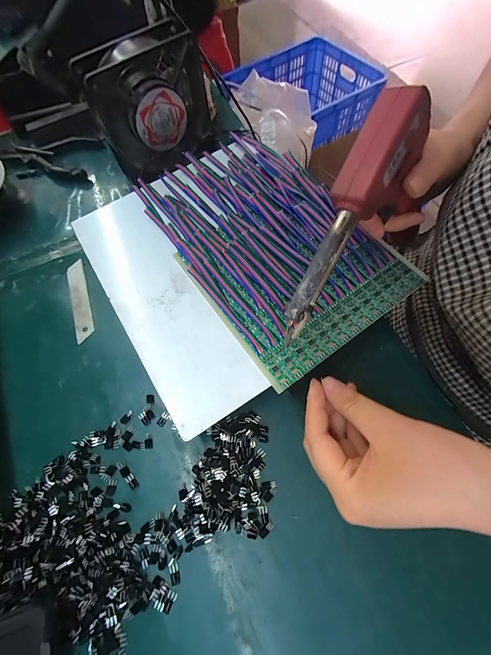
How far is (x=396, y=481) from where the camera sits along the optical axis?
0.152 m

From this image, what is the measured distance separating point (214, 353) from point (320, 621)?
0.194 meters

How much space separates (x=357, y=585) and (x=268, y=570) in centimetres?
6.0

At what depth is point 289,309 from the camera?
0.198m

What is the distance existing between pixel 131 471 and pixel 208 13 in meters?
1.552

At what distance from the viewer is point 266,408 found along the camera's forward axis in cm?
24.8

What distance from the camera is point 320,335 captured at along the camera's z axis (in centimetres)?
23.3

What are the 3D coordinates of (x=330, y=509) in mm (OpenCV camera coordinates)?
(63, 136, 214)

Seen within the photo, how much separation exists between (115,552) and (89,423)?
0.099 metres

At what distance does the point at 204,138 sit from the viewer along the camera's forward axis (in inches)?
14.48

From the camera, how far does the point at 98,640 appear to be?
0.190 m

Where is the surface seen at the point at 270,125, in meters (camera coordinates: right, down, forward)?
(0.053, -0.427, 0.605)

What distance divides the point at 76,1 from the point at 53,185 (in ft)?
0.721

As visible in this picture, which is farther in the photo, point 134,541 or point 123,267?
point 123,267

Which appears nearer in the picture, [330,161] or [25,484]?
[25,484]

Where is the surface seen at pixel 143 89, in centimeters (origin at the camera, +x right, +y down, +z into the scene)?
(-10.5, -24.3, 29.4)

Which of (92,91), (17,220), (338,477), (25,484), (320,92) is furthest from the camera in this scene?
(320,92)

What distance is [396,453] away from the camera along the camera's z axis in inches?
6.20

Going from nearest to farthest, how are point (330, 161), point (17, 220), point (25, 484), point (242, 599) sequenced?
point (242, 599)
point (25, 484)
point (17, 220)
point (330, 161)

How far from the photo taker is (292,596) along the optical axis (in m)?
0.196

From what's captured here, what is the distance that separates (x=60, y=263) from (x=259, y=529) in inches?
12.93

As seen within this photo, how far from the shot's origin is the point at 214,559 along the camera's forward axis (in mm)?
207

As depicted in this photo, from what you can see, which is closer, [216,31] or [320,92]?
[216,31]
